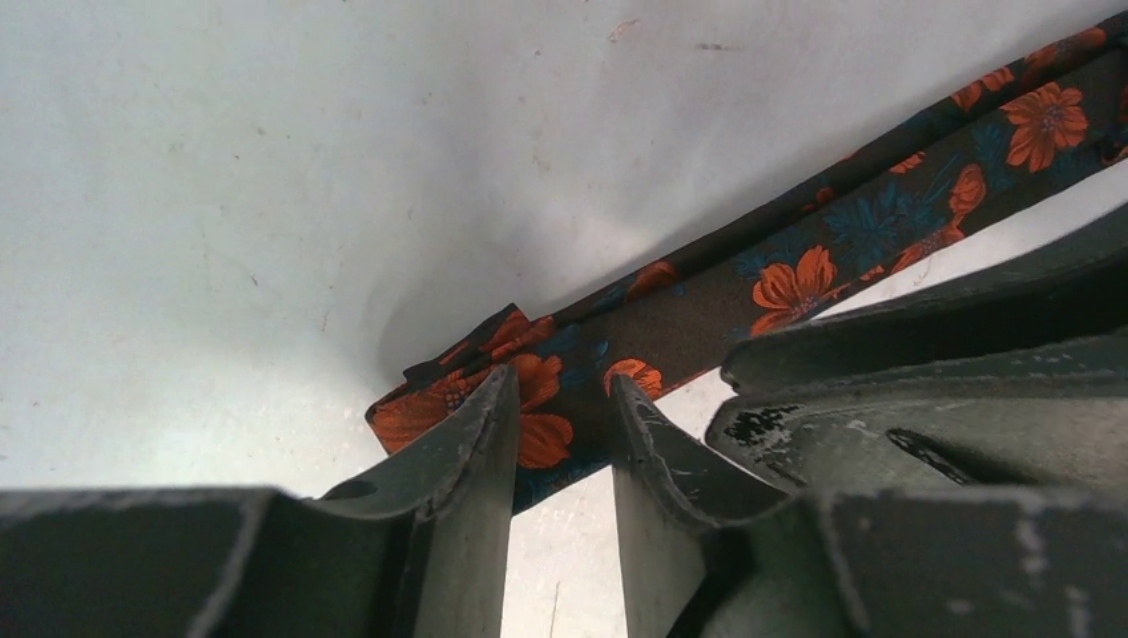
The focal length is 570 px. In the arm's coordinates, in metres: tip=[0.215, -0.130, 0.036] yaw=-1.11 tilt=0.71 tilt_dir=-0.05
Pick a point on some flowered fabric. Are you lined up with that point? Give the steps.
Flowered fabric: at (1027, 129)
Where the gripper would land if lowered vertically: (532, 363)
Gap right in the image ≈ 0.199 m
Gap up in the image ≈ 0.068 m
Image right, in the arm's axes = (cos(yaw), sin(yaw)) = (cos(-1.11), sin(-1.11)) = (0.445, -0.896)
Image up, in the arm's axes = (-sin(yaw), cos(yaw)) = (0.896, 0.445)
Move = gap right · image right + gap up · image up = 0.199 · (0.445, -0.896) + 0.068 · (0.896, 0.445) = (0.149, -0.148) m
New position = tip + move = (0.215, -0.130) + (0.149, -0.148) = (0.364, -0.278) m
Distance to move = √(0.149² + (-0.148)²) = 0.210 m
Lined up (within 0.02 m)? 0.210 ≥ 0.02, so no
